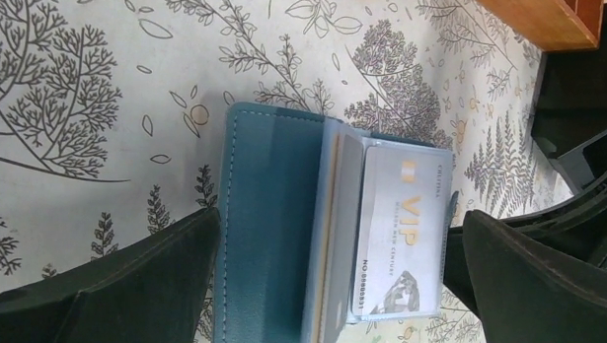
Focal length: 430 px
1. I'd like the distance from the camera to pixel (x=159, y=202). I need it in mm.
About 152 mm.
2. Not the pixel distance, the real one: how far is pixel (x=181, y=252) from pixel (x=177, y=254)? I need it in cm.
About 0.3 cm.
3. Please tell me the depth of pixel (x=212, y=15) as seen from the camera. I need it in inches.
About 6.2 in.
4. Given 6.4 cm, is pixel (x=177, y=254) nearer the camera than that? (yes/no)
No.
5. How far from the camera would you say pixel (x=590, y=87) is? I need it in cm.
About 35.9 cm.
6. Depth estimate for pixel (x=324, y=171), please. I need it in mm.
About 152 mm.
